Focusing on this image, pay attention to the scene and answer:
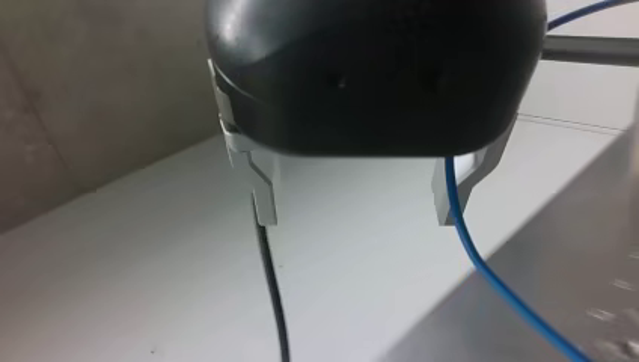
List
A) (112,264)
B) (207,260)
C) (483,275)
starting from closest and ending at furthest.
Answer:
(483,275), (207,260), (112,264)

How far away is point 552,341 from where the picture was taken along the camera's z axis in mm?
157

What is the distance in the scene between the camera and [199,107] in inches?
94.53

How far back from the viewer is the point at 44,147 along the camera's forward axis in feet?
6.492

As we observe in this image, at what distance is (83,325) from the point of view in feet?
4.252

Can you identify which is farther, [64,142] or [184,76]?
[184,76]

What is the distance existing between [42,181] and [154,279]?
0.979 m

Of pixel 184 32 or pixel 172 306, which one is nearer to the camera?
pixel 172 306

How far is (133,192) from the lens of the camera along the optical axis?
2.032m

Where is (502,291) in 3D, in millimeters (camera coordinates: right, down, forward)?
(69, 38, 179)

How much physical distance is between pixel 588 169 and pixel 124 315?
1305 millimetres

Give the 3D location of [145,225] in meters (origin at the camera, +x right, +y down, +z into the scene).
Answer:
(-0.677, 0.114, 1.734)

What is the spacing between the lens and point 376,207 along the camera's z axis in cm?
113.4

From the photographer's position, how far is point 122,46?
208.1 centimetres

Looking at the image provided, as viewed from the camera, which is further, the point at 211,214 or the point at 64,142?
the point at 64,142

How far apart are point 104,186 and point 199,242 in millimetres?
904

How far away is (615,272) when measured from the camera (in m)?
0.183

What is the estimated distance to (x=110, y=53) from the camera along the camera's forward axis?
205.3cm

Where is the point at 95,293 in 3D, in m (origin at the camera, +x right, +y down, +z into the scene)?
(-0.708, 0.303, 1.421)

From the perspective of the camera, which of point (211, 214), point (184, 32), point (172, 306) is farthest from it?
point (184, 32)

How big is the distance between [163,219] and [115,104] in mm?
722

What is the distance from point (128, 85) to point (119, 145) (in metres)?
0.287

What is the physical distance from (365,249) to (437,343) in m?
0.827
